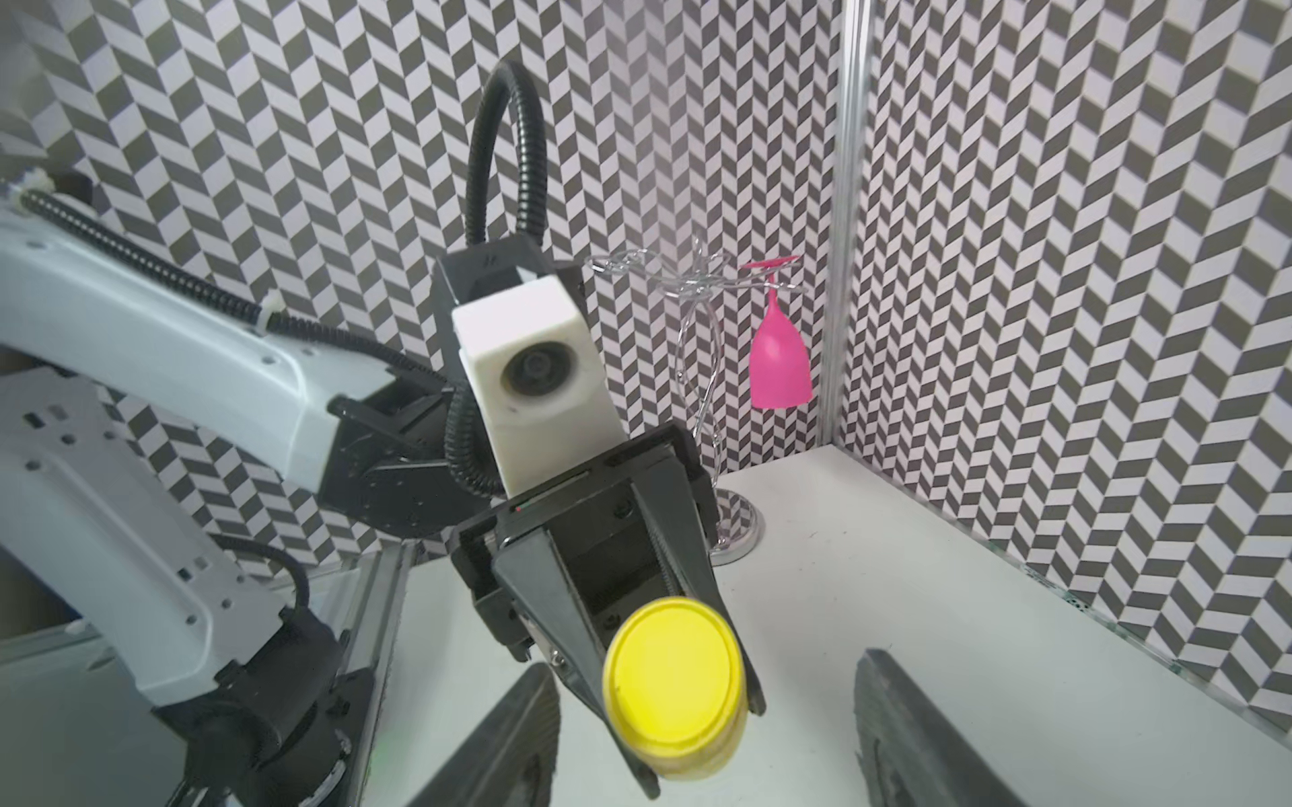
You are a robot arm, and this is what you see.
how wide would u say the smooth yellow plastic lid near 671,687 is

My estimate is 33 millimetres.

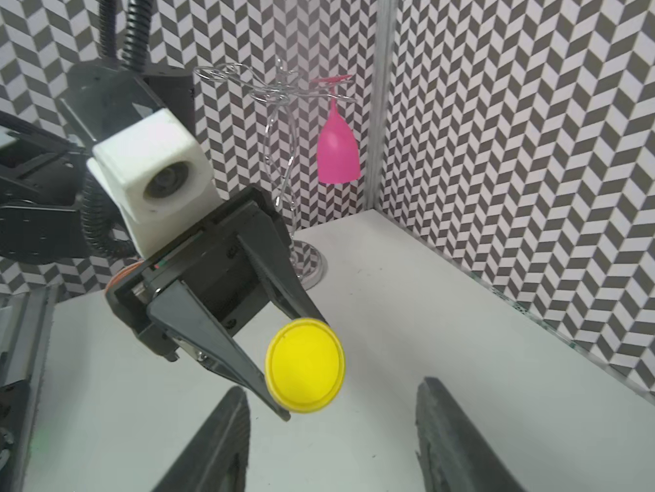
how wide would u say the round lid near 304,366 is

My estimate is 33 millimetres.

